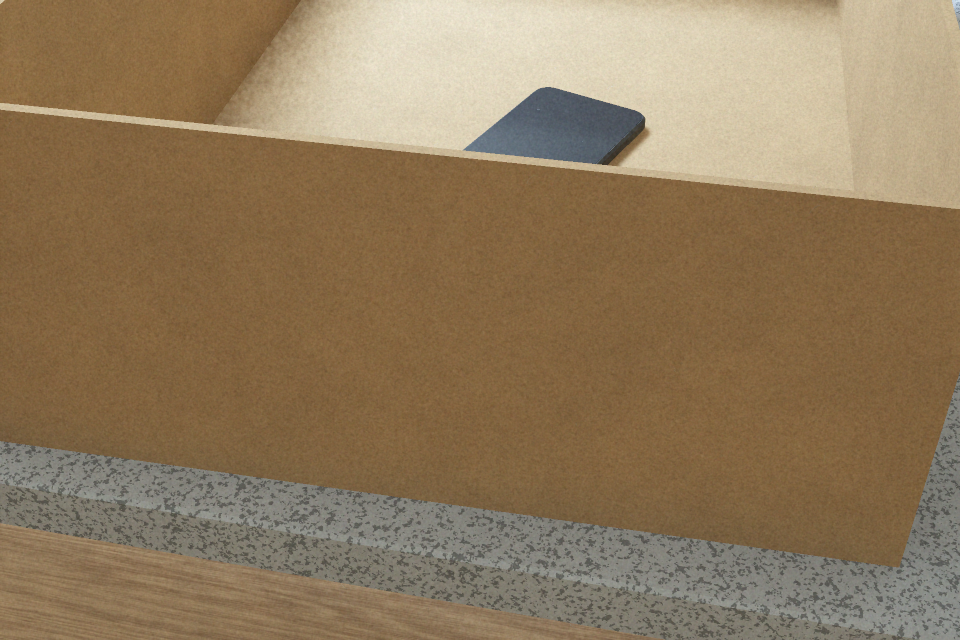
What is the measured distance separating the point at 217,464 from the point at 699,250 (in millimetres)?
236

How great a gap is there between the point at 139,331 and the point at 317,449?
88mm

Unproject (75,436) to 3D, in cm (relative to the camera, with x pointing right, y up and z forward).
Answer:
(-17.7, -5.1, 56.5)

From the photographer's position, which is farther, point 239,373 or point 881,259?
point 239,373

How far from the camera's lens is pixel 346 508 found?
1.791 feet

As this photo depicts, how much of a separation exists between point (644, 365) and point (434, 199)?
0.10m

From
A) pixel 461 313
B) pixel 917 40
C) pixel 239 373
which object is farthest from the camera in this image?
pixel 917 40

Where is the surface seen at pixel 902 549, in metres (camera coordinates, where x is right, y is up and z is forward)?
(0.169, -0.092, 0.517)

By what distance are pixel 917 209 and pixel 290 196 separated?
0.713 ft

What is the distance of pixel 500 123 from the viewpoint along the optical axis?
2.594ft

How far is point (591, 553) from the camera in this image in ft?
1.73

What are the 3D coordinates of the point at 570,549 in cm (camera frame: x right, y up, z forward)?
(3.7, -9.4, 52.9)

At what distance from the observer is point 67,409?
55.6 cm

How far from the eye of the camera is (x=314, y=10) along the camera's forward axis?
93.8 centimetres

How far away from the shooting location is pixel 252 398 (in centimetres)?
53.2

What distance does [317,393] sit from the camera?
1.719ft

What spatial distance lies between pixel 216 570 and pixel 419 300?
3.556 feet

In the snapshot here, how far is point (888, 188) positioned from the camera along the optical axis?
63.1cm

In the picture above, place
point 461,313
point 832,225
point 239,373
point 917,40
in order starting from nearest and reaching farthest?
point 832,225 → point 461,313 → point 239,373 → point 917,40

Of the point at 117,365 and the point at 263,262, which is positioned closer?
the point at 263,262

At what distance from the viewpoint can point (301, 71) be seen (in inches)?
33.89

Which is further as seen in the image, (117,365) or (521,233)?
(117,365)

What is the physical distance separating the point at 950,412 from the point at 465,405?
0.24 metres
